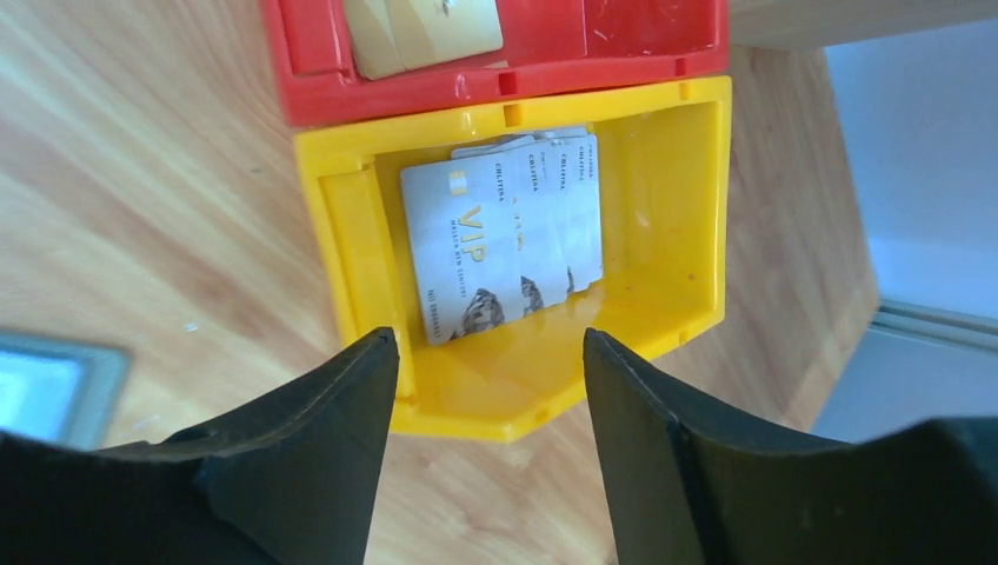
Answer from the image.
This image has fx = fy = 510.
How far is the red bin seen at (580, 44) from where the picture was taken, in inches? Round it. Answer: ~11 in
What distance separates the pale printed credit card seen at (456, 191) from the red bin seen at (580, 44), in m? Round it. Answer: ~0.11 m
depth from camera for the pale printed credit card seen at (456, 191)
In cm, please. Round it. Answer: ~23 cm
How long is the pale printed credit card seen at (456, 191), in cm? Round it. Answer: ~9 cm
